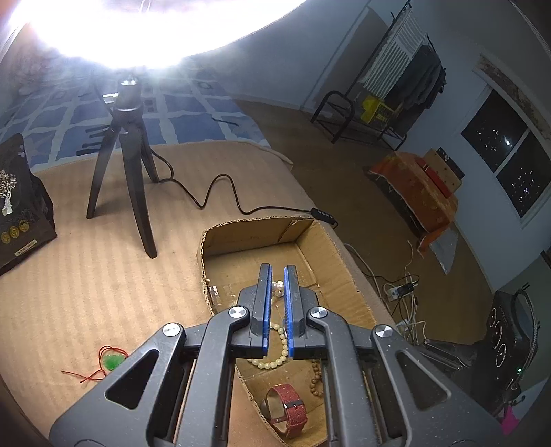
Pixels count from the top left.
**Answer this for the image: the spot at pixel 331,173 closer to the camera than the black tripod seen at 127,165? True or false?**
False.

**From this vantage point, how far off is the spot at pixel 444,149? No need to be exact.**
2065mm.

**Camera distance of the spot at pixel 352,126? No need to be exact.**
2174mm.

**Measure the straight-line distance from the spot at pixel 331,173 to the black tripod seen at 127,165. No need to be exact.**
1244mm.

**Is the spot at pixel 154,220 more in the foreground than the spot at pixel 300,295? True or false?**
False.

